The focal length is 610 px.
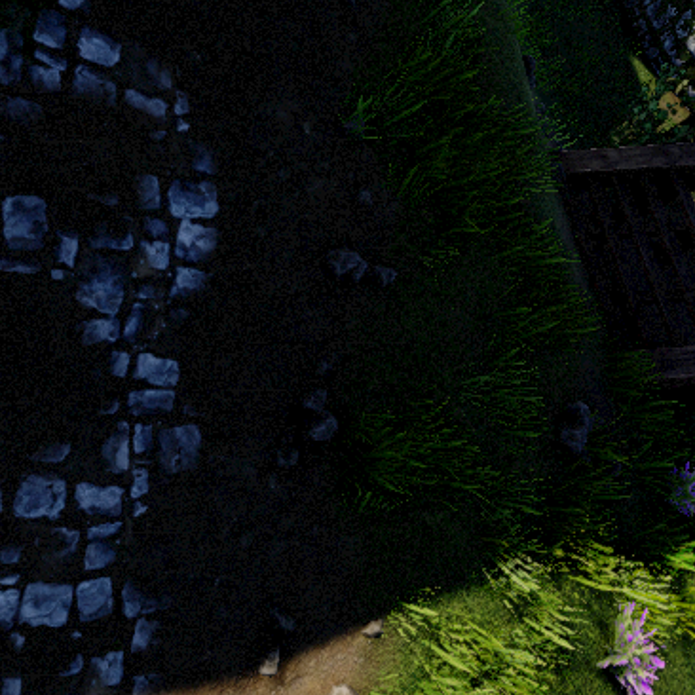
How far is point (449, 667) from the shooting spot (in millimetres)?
5379

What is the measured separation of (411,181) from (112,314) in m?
2.90

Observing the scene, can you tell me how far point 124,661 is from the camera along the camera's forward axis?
4.29 meters

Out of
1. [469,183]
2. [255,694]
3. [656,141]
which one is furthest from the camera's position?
[656,141]

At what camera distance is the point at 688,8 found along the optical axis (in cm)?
1714

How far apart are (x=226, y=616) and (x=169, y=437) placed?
56.8 inches

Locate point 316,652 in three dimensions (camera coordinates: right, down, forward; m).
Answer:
(-0.31, 2.37, 5.06)

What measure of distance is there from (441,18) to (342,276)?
2.79 meters

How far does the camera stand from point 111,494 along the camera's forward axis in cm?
422

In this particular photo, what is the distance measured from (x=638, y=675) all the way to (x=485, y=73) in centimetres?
591

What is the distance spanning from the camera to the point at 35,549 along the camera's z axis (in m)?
3.92

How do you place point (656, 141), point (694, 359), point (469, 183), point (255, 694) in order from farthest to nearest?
point (656, 141)
point (694, 359)
point (469, 183)
point (255, 694)

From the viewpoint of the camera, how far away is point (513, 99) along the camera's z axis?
23.0ft

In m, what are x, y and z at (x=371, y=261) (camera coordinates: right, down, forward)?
(0.16, -0.76, 5.23)

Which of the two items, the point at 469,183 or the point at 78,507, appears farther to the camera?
the point at 469,183

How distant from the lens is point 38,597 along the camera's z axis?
12.9 feet

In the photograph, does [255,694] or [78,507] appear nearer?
[78,507]

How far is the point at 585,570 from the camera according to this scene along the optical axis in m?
6.66

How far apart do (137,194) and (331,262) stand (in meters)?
1.64

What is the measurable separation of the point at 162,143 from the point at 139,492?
2632mm

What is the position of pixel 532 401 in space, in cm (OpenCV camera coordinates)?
(166, 46, 614)

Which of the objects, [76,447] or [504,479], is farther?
[504,479]

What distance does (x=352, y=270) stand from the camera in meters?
5.07
